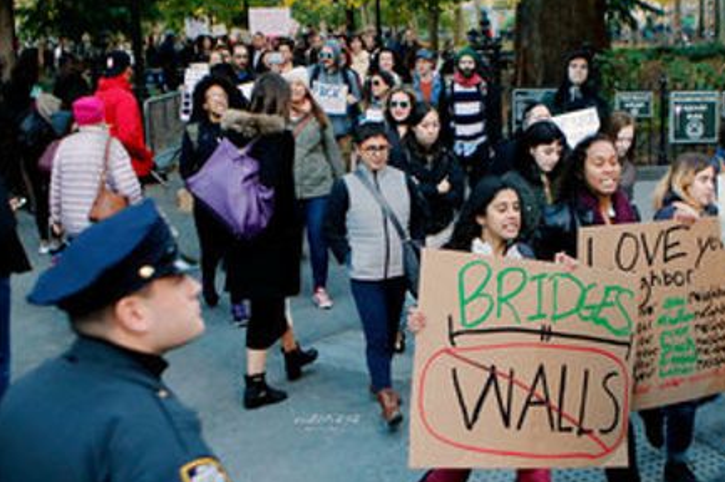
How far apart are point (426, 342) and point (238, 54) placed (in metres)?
18.8

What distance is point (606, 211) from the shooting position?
20.2ft

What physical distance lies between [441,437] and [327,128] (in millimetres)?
4916

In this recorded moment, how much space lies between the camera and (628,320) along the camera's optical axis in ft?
17.3

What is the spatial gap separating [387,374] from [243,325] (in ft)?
8.55

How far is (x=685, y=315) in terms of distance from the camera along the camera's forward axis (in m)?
6.02

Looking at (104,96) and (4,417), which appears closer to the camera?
(4,417)

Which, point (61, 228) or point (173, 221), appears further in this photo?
point (173, 221)

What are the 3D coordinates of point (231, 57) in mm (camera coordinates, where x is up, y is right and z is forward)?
(3175, -2266, 22153)

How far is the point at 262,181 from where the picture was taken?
25.6ft

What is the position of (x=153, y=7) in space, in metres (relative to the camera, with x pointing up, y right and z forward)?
(4.44, -3.99, 24.45)

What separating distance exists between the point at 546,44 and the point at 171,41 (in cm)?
1069

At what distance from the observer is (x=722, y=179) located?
17.5 ft

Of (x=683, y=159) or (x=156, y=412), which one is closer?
(x=156, y=412)

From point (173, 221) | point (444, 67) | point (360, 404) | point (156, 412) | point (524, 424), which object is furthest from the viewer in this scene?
point (444, 67)

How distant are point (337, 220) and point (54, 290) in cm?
488

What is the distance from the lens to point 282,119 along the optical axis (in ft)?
26.6

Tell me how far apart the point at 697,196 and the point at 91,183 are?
14.4 feet

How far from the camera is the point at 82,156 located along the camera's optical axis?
29.0 ft

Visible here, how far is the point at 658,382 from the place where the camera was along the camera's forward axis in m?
5.92

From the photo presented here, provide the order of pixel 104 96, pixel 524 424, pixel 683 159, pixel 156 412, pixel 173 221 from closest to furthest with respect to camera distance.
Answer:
pixel 156 412, pixel 524 424, pixel 683 159, pixel 104 96, pixel 173 221

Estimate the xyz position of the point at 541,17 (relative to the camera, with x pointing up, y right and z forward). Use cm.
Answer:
(351, 284, 1988)

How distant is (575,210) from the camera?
613 cm
